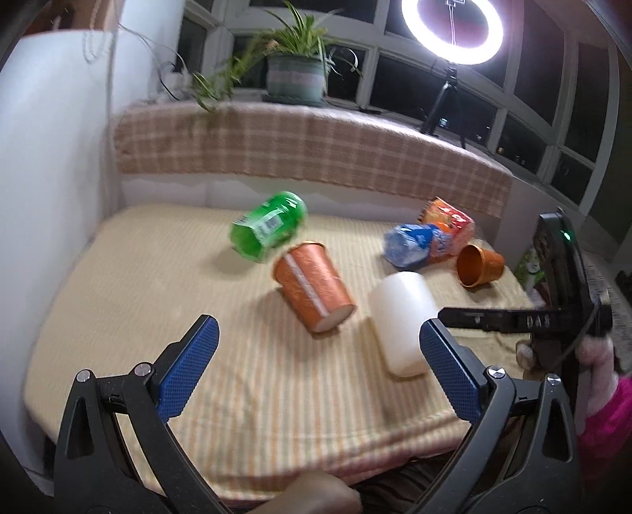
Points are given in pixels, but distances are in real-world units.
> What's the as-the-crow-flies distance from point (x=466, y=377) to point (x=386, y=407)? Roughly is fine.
~17 centimeters
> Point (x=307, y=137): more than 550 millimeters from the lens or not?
No
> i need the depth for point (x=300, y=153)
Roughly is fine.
About 41 centimeters.
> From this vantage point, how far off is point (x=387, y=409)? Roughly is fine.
It's 19 centimeters away.
